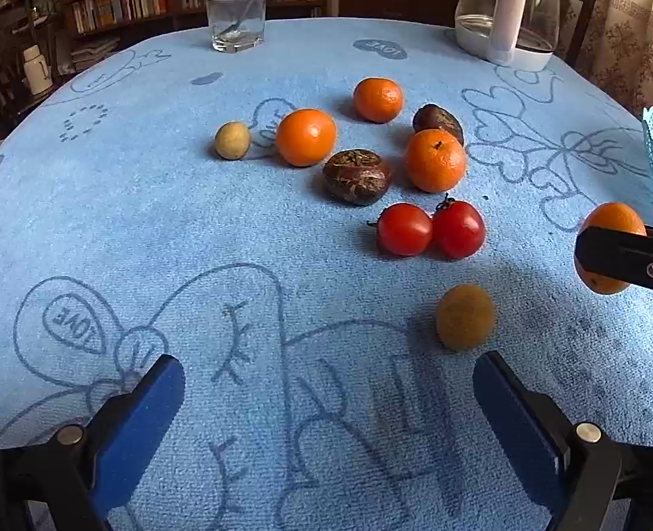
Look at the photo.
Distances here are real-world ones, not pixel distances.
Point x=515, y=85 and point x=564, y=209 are 20.9cm apart.
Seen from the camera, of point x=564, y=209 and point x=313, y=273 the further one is point x=564, y=209.
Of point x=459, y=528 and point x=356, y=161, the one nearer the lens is point x=459, y=528.
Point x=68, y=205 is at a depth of 20.2cm.
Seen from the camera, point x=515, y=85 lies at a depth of 33.6cm.
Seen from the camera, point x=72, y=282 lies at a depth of 16.6cm.
